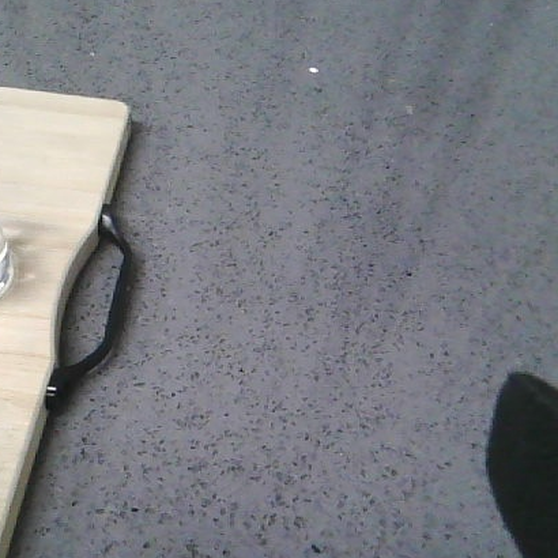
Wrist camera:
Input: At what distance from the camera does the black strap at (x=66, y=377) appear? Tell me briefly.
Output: 283 mm or so.
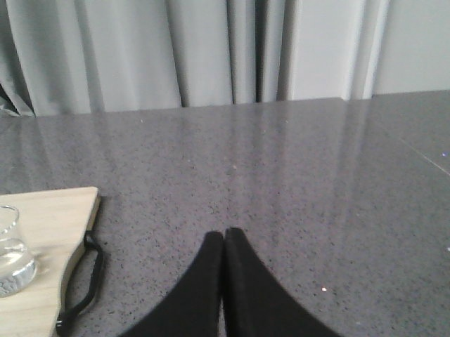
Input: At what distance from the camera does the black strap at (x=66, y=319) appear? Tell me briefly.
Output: 267 mm or so.
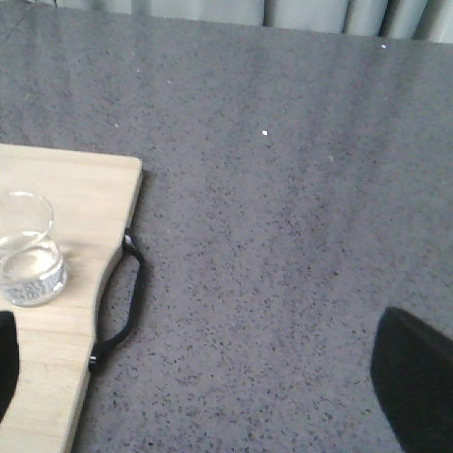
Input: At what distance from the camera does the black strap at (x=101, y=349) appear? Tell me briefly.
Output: 288 mm or so.
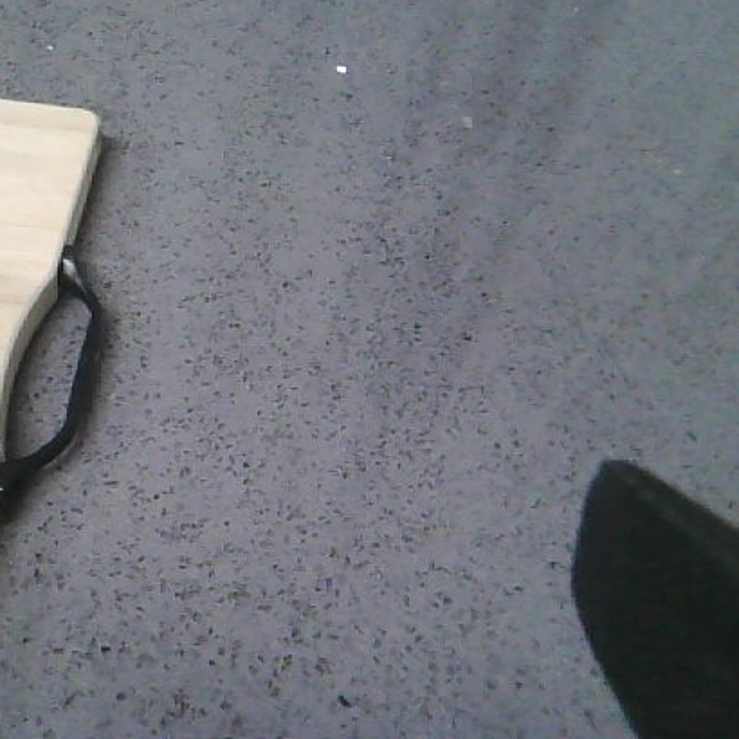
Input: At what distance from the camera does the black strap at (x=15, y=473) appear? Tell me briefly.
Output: 285 mm or so.
